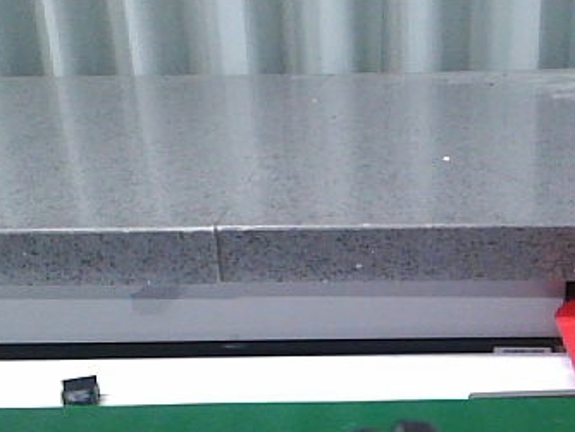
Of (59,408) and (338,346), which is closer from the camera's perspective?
(59,408)

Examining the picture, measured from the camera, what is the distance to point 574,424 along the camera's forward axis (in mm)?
343

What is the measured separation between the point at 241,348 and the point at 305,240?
0.102 meters

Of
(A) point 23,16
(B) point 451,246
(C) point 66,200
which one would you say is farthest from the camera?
(A) point 23,16

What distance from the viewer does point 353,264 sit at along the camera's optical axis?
20.98 inches

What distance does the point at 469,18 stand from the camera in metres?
0.983

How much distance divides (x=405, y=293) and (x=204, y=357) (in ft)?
0.482

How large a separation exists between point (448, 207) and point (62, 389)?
266 mm

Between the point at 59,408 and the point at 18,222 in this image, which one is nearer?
the point at 59,408

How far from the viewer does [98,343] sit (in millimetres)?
602

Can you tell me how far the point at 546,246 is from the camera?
0.510m

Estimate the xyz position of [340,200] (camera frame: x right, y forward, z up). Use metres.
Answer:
(0.036, 0.575, 0.011)

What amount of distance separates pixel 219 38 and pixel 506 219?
1.908 ft

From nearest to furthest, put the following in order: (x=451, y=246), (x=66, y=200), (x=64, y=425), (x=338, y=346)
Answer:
(x=64, y=425)
(x=451, y=246)
(x=338, y=346)
(x=66, y=200)

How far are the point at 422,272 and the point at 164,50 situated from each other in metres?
0.609

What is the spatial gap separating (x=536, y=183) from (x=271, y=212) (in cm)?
18.8

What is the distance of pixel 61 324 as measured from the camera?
600mm

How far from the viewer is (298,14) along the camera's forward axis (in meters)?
1.014

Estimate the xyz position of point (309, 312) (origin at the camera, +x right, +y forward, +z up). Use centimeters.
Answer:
(1.4, 56.8, -6.5)

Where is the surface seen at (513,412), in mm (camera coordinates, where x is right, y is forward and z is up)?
(98, 356, -85)

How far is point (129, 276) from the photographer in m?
0.558

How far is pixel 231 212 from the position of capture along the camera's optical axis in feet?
1.857

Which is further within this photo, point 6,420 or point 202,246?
point 202,246
